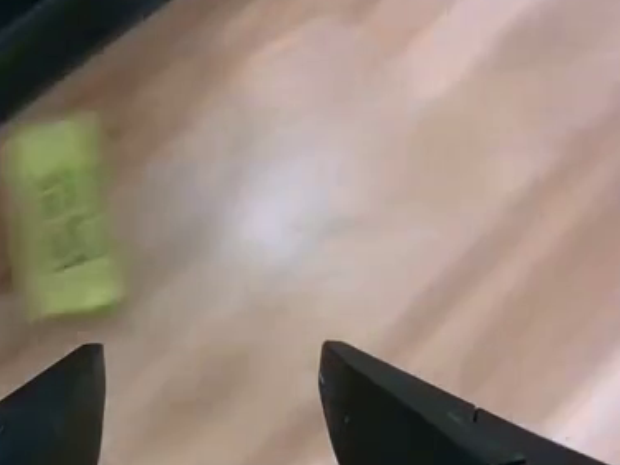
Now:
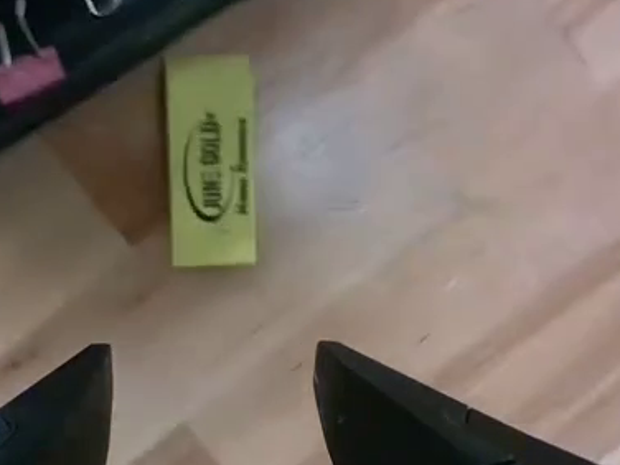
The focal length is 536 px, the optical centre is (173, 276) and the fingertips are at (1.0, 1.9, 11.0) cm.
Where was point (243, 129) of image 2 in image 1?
[84, 181]
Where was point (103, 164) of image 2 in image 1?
out of view
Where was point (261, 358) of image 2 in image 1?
[151, 397]
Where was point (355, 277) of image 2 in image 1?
[222, 310]
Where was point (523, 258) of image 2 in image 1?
[387, 273]
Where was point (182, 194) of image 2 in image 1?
[36, 247]
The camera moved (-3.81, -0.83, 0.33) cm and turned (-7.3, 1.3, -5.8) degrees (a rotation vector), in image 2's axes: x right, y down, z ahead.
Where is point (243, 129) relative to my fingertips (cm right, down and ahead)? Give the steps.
In image 1: (84, 181)
Lens distortion: small
Without the rotation = (84, 181) rotated by (7.3, -1.3, 5.8) degrees = (82, 99)
Disparity in x = 82 − 243 = -161 px
Pixels from centre = 82 − 173 = -91 px
Depth = (focal length × move right − pixels from centre × move ahead) ÷ disparity = (536 × (-3.81) − (-91) × 0.33) ÷ (-161) = (-2042.16 − (-30.03)) ÷ (-161) = -2012.13 ÷ (-161) = 12.5 cm
Right of the camera = (x − centre x) × depth ÷ focal length = (243 − 173) × 12.5 ÷ 536 = 1.6 cm
Down from the camera = (y − centre y) × depth ÷ focal length = (129 − 276) × 12.5 ÷ 536 = -3.4 cm
From the fingertips = (right, down, depth) − fingertips = (1.6, -3.4, 12.5) − (1.0, 1.9, 11.0) = (0.6, -5.3, 1.5) cm
Between the fingers? no
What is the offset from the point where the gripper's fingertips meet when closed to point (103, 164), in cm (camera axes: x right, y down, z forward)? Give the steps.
In image 1: out of view, so can't triangulate
Depth by eye ≈ 13.1 cm
Right of the camera = (x − centre x) × depth ÷ focal length = (103 − 173) × 13.1 ÷ 536 = -1.7 cm
Down from the camera = (y − centre y) × depth ÷ focal length = (164 − 276) × 13.1 ÷ 536 = -2.7 cm
From the fingertips = (right, down, depth) − fingertips = (-1.7, -2.7, 13.1) − (1.0, 1.9, 11.0) = (-2.7, -4.6, 2.1) cm
Between the fingers? no
